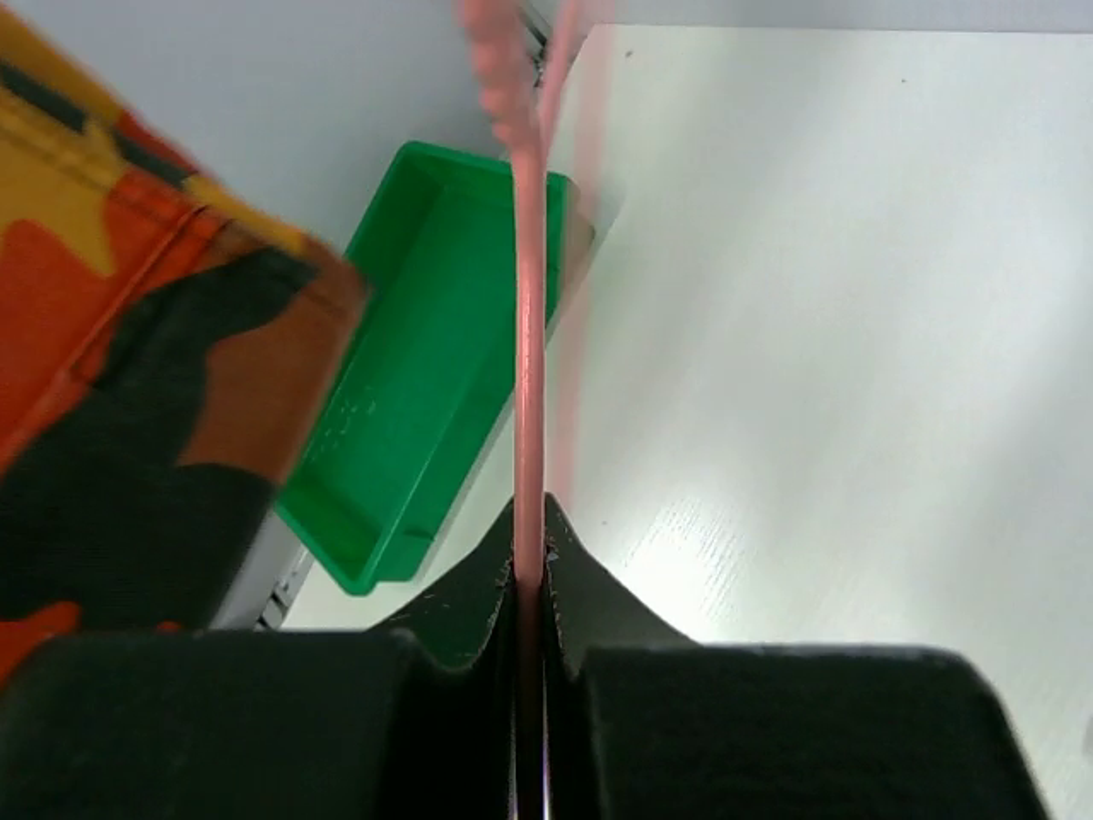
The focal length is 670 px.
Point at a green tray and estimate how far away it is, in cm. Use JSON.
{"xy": [422, 385], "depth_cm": 63.3}
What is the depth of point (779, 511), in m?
0.412
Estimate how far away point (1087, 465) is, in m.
0.331
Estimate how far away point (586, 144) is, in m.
0.598
